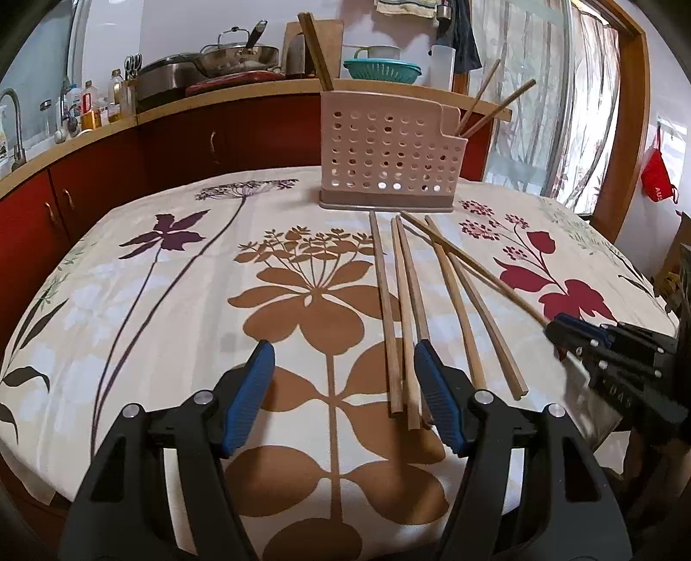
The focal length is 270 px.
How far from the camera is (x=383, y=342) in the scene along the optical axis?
16.8 centimetres

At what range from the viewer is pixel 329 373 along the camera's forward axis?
14.9cm

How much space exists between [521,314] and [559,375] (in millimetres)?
65

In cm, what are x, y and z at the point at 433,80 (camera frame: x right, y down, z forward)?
(32.6, -72.7, 73.2)

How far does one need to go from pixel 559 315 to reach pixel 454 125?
278mm

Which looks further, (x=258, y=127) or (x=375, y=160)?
(x=258, y=127)

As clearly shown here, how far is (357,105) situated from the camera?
244mm

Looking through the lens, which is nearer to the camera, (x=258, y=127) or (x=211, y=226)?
(x=211, y=226)

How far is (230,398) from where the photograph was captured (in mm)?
77

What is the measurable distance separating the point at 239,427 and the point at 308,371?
0.078m

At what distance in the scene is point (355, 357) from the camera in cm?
15.8

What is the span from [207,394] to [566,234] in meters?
0.514

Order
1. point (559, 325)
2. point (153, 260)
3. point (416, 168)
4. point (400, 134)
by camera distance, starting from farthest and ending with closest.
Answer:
point (416, 168), point (400, 134), point (153, 260), point (559, 325)

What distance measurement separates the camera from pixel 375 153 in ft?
0.924

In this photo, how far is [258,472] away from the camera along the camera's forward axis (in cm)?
9.9

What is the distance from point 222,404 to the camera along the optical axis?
0.074 meters

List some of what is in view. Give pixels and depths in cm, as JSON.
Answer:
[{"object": "red cabinet counter", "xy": [173, 138], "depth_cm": 61.8}, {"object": "flowered tablecloth", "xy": [173, 302], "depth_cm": 18.5}, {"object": "pink perforated utensil holder", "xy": [389, 160], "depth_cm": 28.7}]

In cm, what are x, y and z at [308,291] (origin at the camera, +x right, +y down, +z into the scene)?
(-2.8, 1.0, 20.4)
